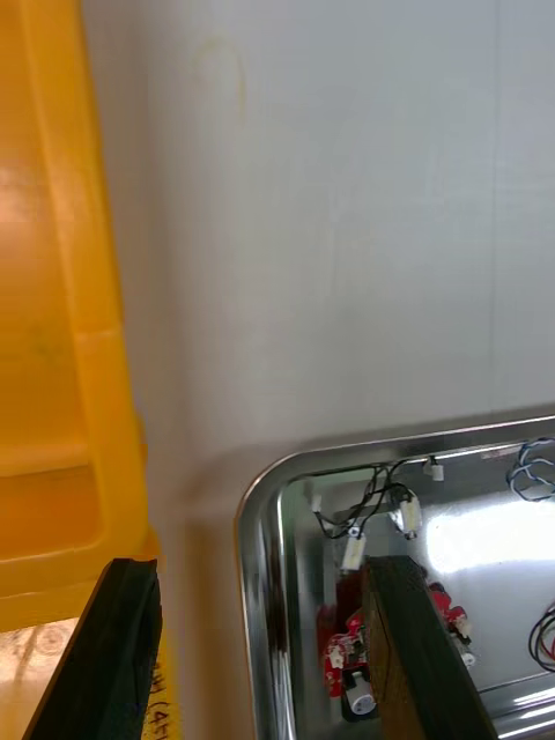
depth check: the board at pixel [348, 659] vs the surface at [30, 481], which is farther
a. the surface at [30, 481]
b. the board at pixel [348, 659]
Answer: b.
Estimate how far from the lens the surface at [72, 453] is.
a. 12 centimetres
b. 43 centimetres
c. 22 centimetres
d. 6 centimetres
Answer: c.
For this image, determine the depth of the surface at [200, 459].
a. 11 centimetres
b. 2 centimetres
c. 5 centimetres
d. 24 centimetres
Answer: d.
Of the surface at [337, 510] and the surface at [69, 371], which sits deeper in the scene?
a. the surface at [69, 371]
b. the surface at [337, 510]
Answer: b.
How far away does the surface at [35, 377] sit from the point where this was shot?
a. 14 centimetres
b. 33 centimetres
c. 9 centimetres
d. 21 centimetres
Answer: d.
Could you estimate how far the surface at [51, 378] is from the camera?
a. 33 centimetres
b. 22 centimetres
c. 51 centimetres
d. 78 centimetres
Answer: b.
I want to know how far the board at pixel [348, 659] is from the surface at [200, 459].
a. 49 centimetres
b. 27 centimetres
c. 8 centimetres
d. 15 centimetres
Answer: d.
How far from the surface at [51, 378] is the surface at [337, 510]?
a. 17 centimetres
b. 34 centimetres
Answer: a.
